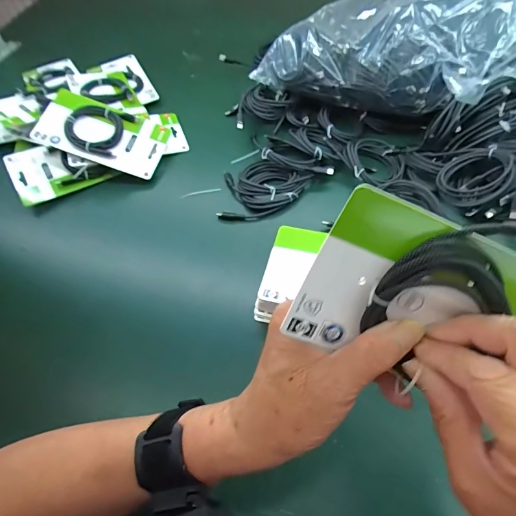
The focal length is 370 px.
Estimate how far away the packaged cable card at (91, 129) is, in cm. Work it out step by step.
Edges: (43, 112), (162, 155)
Physical span ≈ 19.1 cm
Span in the image = √((162 - 43)² + (155 - 112)²) = 127 px
Depth = focal length × physical span / span in the image = 370 × 19.1 / 127 = 55.6 cm
